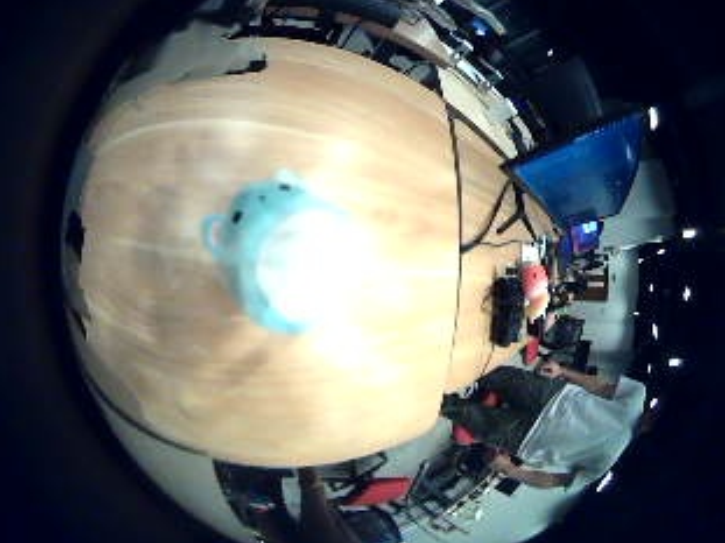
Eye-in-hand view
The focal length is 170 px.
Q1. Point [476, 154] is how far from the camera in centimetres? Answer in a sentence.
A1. The depth is 36.4 cm.

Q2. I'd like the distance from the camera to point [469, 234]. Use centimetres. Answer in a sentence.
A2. I'd estimate 34.7 cm.

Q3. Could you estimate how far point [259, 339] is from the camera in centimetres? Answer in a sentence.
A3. The camera is 17.2 cm from point [259, 339].

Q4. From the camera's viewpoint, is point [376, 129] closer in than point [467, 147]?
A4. Yes.

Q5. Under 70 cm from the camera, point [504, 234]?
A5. Yes.

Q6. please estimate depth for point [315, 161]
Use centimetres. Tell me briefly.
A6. Roughly 18.1 cm from the viewpoint.

